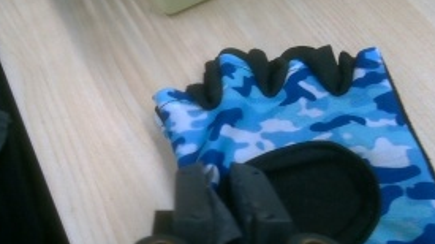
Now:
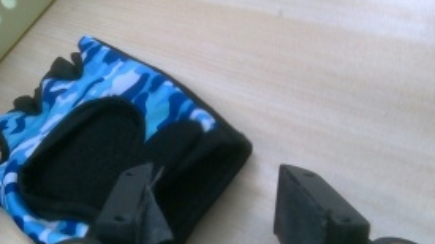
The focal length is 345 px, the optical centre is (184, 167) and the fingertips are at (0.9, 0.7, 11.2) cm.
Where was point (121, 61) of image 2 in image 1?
[395, 118]
